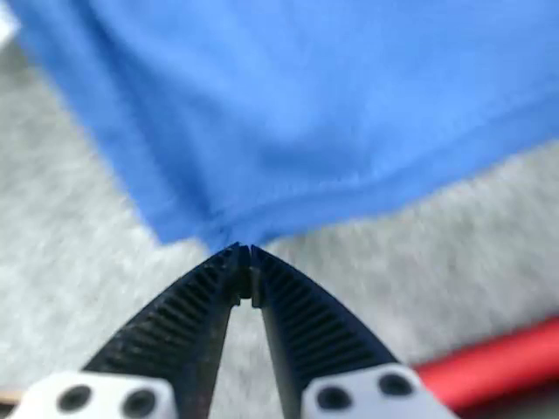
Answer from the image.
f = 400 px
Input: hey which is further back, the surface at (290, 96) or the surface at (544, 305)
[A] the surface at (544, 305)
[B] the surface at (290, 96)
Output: A
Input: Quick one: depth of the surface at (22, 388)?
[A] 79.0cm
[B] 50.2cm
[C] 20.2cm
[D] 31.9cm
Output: C
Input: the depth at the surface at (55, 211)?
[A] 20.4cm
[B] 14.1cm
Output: B
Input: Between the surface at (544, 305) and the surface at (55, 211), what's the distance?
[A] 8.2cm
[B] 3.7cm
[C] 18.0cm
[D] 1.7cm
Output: C
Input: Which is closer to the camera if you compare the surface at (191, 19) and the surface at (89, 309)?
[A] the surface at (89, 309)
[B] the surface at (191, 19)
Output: B
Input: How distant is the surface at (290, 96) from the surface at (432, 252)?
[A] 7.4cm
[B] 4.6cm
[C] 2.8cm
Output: A
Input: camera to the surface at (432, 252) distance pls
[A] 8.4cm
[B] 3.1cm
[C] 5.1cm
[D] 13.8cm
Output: D
